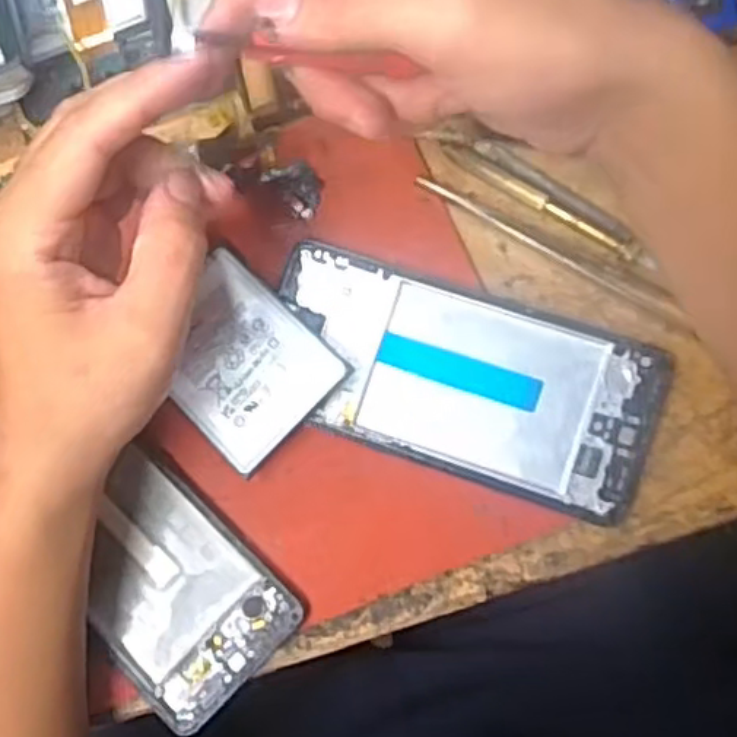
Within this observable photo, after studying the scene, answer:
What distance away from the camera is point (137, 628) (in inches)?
14.75

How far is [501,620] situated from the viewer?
1.762ft

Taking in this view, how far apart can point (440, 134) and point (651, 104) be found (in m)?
0.130

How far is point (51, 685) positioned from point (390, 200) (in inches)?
9.46

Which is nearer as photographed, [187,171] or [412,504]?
[187,171]

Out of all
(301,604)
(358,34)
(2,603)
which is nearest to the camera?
(358,34)

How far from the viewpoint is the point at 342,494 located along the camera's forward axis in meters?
0.383

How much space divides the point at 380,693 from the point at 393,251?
0.279 metres

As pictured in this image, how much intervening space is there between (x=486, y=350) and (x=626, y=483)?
7.6 centimetres

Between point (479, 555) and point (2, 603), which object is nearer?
point (2, 603)

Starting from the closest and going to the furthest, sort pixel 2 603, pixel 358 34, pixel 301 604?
pixel 358 34 → pixel 2 603 → pixel 301 604

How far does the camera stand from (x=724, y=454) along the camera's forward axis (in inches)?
15.43

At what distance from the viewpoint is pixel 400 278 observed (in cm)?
39.1

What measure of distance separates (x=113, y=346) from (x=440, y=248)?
0.167 m

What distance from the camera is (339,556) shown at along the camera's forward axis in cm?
38.2

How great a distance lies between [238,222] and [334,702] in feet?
0.991

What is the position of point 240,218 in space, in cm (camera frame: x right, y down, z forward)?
(-5.8, -6.7, 40.1)

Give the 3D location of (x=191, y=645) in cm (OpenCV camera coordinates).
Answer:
(-7.5, 11.6, 37.3)

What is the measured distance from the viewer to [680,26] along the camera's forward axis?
28.7cm

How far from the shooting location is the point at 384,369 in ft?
1.266

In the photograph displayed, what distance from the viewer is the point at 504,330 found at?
1.275 ft

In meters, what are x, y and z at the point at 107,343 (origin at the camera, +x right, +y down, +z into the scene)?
(-0.084, -0.008, 0.283)

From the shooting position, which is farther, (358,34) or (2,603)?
(2,603)
